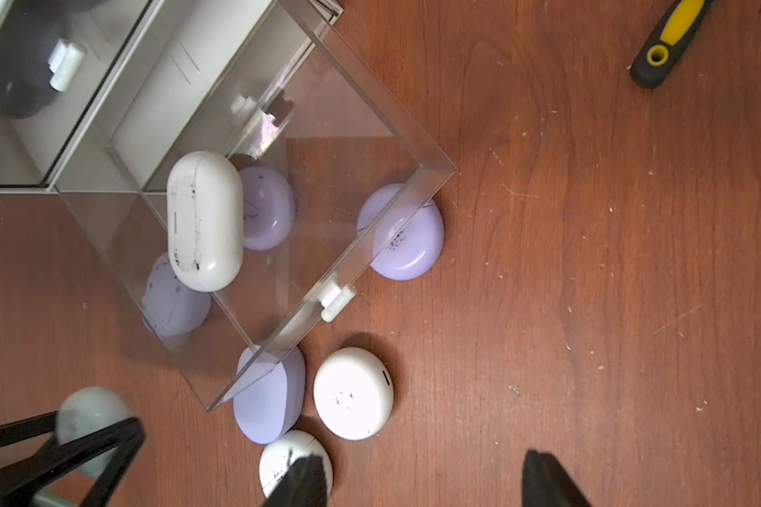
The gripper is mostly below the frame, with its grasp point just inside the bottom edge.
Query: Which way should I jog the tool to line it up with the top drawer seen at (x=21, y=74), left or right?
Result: left
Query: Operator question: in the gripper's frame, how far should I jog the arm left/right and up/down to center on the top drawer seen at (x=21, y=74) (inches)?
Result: 6.3 left, 2.4 up
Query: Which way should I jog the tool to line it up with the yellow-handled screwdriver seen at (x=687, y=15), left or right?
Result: right
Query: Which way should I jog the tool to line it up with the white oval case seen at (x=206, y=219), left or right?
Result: left
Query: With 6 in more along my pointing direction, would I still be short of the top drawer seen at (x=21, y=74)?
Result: no
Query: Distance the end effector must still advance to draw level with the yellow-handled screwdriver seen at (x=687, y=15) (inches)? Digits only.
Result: 5.7
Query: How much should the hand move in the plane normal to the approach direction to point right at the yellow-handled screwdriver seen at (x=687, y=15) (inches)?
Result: 4.3 right, 3.2 up
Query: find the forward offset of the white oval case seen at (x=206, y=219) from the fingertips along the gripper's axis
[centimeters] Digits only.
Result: 13.1
